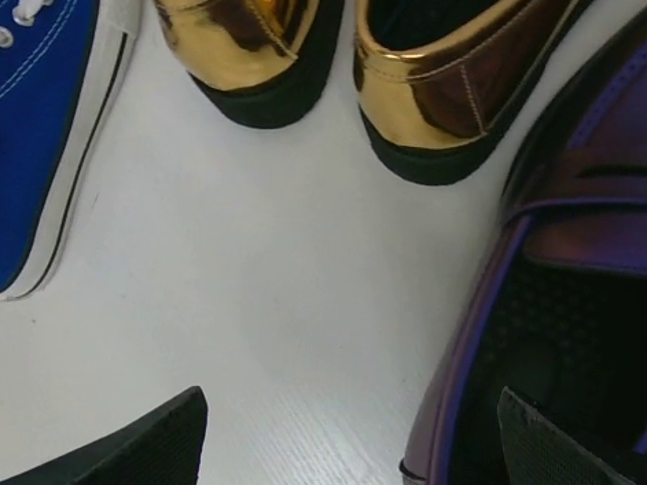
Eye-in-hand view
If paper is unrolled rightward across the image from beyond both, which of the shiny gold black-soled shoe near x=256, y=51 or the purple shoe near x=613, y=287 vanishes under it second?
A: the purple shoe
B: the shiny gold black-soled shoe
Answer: A
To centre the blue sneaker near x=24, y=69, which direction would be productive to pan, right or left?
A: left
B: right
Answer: A
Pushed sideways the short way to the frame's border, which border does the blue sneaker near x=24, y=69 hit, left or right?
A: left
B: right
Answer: A
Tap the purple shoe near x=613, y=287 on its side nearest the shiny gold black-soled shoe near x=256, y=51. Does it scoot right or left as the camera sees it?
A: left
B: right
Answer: B
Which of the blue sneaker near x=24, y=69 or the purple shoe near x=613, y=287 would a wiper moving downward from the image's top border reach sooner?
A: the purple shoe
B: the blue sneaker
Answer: B
